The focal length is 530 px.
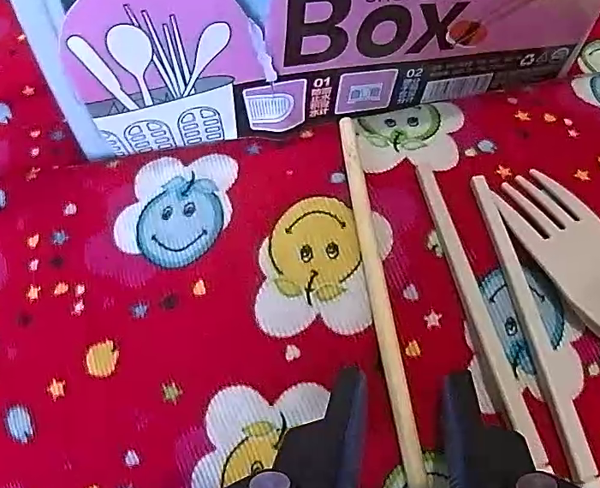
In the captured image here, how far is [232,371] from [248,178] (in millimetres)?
56

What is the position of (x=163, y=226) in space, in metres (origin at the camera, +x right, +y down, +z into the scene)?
(-0.039, -0.005, 0.147)

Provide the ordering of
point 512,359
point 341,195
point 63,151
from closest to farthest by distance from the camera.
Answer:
1. point 512,359
2. point 341,195
3. point 63,151

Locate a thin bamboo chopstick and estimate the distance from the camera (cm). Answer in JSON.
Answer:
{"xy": [374, 278], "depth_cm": 13.2}

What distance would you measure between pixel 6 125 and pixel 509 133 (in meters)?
0.189

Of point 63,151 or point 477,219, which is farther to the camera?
point 63,151

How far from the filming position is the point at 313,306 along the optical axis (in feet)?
0.434

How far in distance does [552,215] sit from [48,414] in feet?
0.485

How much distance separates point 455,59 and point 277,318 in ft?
0.314

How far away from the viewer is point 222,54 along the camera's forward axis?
0.132m

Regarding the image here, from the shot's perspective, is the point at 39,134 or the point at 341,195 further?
the point at 39,134

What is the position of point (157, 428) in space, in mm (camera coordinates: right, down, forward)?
(-37, 44, 122)

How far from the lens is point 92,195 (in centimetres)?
15.4

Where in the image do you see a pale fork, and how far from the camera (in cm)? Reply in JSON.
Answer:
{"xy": [592, 278], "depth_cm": 12.4}

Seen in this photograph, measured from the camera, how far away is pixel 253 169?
15.6 cm

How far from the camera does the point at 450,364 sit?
125 millimetres

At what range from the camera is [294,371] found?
0.415 feet

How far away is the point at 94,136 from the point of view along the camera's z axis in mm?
158

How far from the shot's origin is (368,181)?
150 mm
